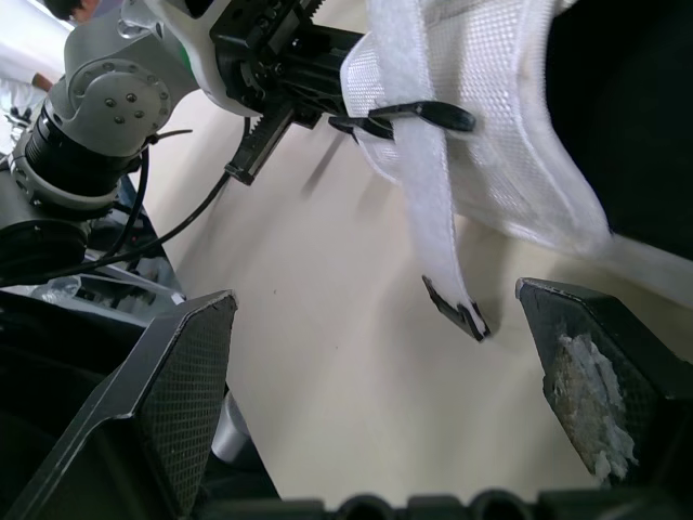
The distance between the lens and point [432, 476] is 4.8 inches.
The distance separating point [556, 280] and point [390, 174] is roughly 2.4 inches.
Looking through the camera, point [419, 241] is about 4.8 inches away.
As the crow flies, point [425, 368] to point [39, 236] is 10.7 inches.
